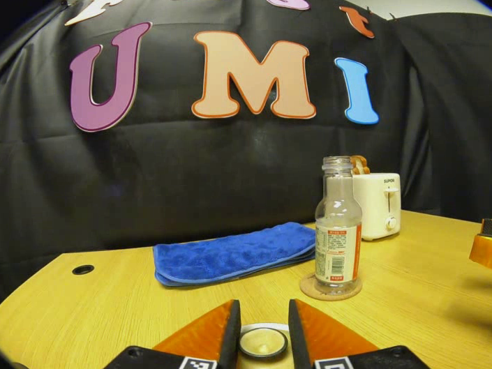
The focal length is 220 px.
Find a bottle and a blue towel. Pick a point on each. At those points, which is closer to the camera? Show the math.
Bottle: at (338, 211), depth ≈ 25.6 cm
Blue towel: at (211, 261), depth ≈ 37.4 cm
Compare the depths: 25.6 < 37.4
Answer: bottle
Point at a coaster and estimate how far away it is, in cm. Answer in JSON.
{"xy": [308, 284], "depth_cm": 31.0}
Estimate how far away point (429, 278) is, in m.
0.267
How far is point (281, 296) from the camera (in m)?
0.289
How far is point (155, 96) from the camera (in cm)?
44.6
